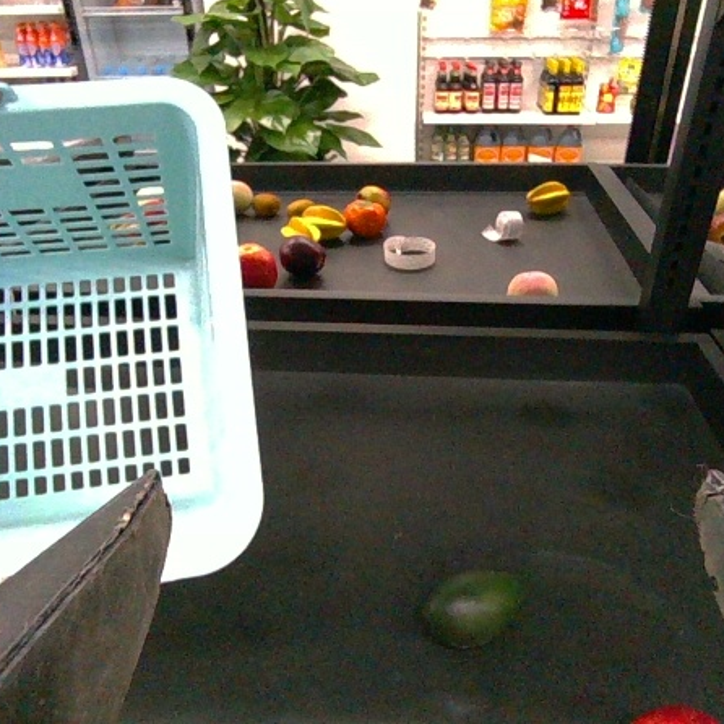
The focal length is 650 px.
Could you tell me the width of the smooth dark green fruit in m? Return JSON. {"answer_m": 0.081}
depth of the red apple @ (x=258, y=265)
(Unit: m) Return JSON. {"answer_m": 1.131}
